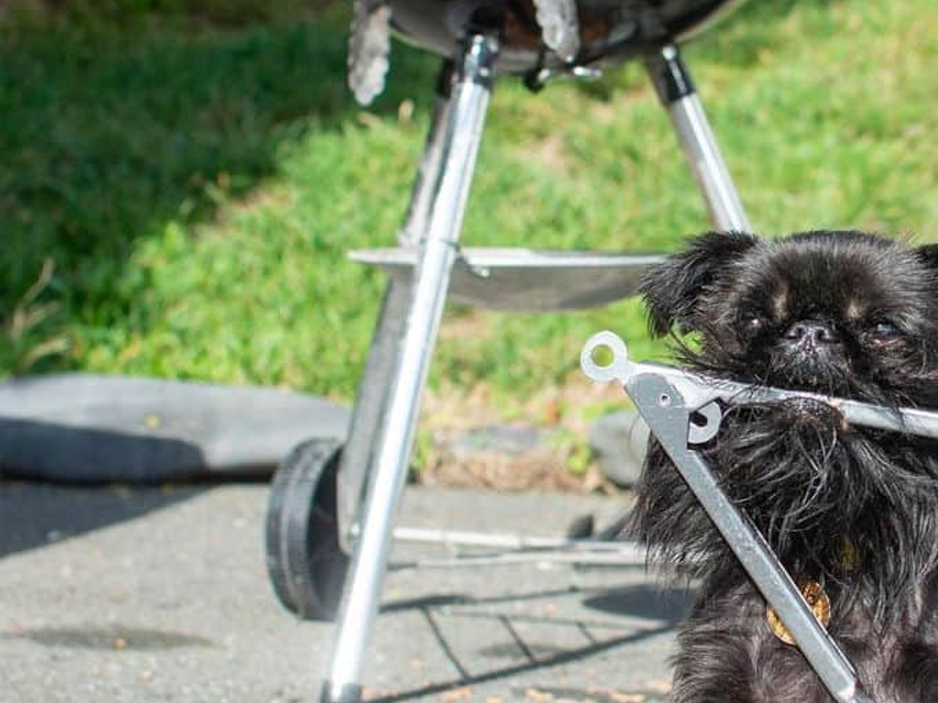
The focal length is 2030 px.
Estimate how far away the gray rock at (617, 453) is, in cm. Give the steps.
Edge pixels: (620, 406), (620, 490)
True span ≈ 24.3 cm
Span in pixels = 490 - 406 = 84 px
Depth = focal length × true span / span in pixels = 2030 × 24.3 / 84 = 587.2 cm
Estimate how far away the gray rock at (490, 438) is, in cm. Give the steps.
Edge pixels: (443, 441), (549, 437)
True span ≈ 31.8 cm
Span in pixels = √((549 - 443)² + (441 - 437)²) = 106 px
Depth = focal length × true span / span in pixels = 2030 × 31.8 / 106 = 609.0 cm
